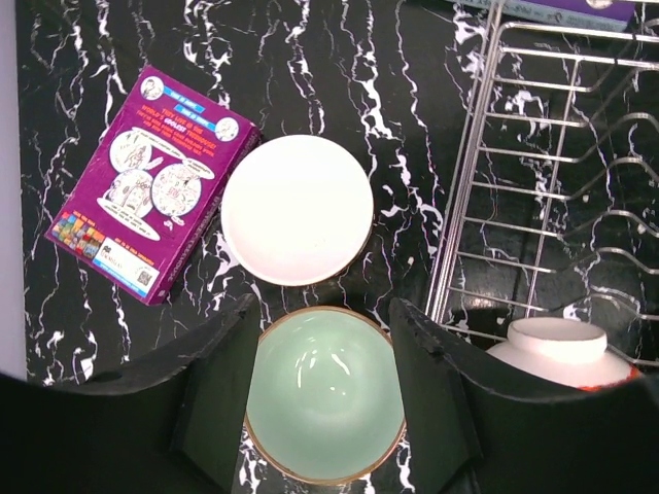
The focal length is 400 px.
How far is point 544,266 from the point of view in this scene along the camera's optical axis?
33.7 cm

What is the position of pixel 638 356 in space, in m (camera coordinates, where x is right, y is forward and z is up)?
(0.246, 0.317, -0.085)

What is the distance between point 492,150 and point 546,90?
71 millimetres

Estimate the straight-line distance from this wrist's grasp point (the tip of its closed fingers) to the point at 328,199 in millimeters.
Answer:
162

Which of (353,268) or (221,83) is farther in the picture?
(221,83)

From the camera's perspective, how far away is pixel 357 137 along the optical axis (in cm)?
37.7

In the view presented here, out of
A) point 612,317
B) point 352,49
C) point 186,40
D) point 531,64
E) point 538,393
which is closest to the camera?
point 538,393

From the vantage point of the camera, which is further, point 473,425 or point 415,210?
point 415,210

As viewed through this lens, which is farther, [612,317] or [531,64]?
[531,64]

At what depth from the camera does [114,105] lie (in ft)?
1.409

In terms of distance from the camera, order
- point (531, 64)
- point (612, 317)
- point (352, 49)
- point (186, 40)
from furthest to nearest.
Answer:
point (186, 40)
point (352, 49)
point (531, 64)
point (612, 317)

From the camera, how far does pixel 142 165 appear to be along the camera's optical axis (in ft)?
1.265

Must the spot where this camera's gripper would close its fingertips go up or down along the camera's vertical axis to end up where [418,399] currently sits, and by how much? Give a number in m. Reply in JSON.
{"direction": "down", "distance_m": 0.021}

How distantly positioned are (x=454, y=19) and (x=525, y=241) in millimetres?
217

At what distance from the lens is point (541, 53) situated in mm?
354

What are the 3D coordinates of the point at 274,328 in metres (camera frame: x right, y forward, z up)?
(-0.042, 0.295, -0.057)

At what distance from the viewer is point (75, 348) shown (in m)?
0.409

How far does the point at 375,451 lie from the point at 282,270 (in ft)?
0.464

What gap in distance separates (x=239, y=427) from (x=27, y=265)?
43.7 cm

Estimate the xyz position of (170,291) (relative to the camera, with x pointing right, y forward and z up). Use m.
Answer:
(-0.159, 0.396, -0.041)

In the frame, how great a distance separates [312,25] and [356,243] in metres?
0.246

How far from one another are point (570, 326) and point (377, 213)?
18.7 cm

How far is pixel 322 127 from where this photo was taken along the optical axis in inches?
15.14

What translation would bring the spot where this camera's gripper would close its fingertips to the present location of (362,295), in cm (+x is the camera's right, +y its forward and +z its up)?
(3.1, 21.3, -2.1)

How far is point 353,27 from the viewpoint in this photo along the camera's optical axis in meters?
0.389

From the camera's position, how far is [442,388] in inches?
3.38

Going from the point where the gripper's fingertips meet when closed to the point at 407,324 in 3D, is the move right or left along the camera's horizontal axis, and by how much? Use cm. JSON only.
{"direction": "right", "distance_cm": 2.5}
